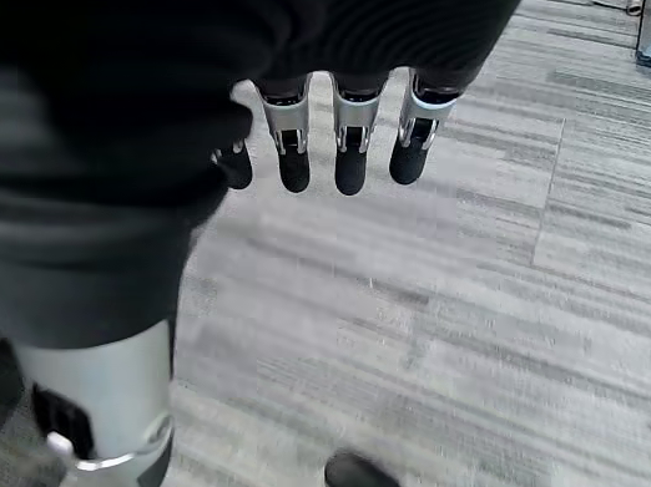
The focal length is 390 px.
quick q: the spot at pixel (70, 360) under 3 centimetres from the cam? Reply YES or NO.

NO

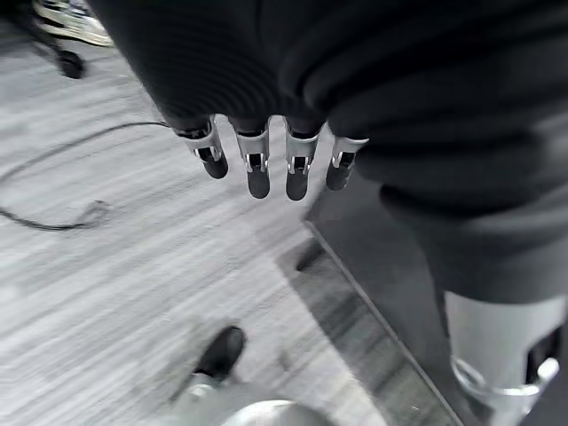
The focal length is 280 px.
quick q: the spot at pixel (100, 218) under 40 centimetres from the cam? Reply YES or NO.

NO

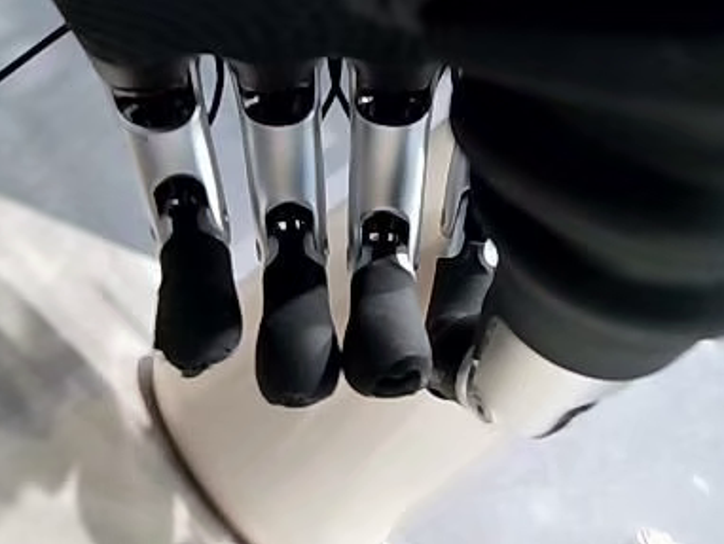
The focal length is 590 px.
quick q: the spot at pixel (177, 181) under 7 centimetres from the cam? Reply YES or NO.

NO

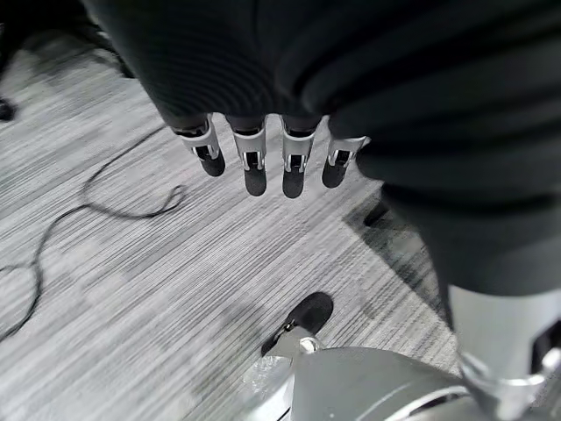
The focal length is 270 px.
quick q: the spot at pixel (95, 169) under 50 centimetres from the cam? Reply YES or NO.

NO

